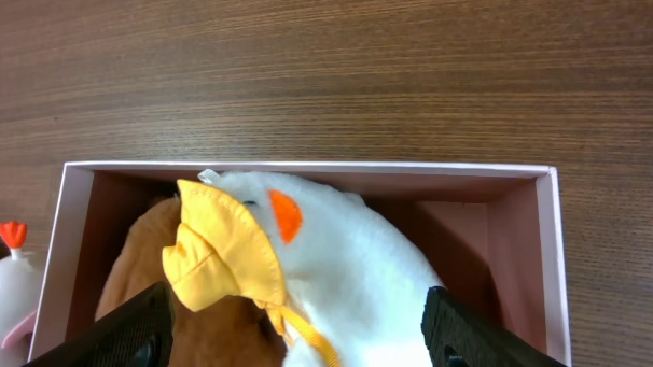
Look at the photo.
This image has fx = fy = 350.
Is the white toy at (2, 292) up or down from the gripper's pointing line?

Down.

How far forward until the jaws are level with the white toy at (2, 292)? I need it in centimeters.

Roughly 9.2 cm.

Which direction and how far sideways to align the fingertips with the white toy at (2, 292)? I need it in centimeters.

18.9 cm to the left.

